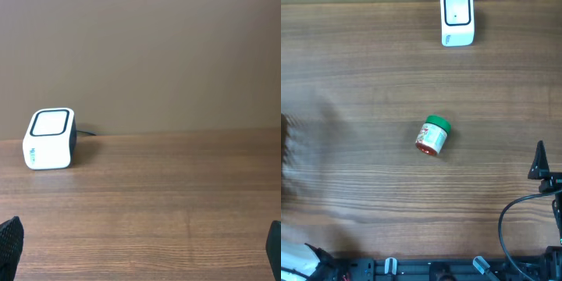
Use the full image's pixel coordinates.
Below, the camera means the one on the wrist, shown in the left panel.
Along where the gripper points, the separation between its tips and the white scanner at 49,139 is 0.364 meters.
In this image, the white scanner at 49,139 sits on the gripper's left.
